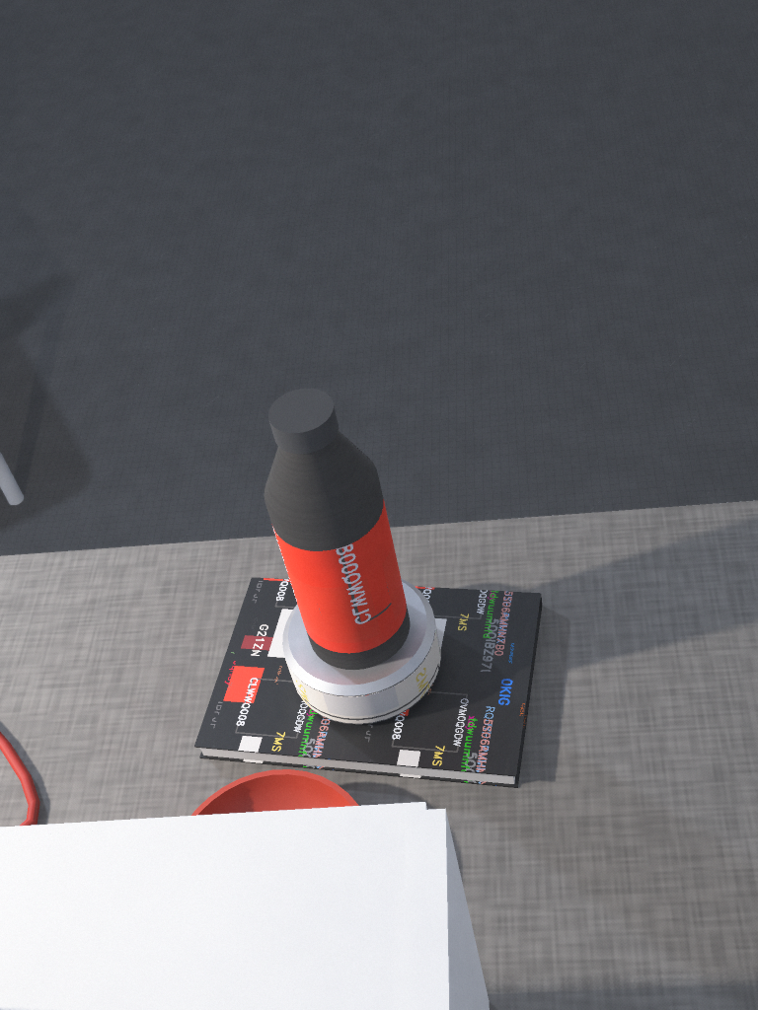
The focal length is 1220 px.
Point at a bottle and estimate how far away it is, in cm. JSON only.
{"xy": [334, 536], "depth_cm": 57.2}
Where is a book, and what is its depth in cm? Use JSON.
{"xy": [410, 744], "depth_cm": 65.2}
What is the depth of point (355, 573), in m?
0.59
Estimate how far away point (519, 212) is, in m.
2.57
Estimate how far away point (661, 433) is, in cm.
205.7
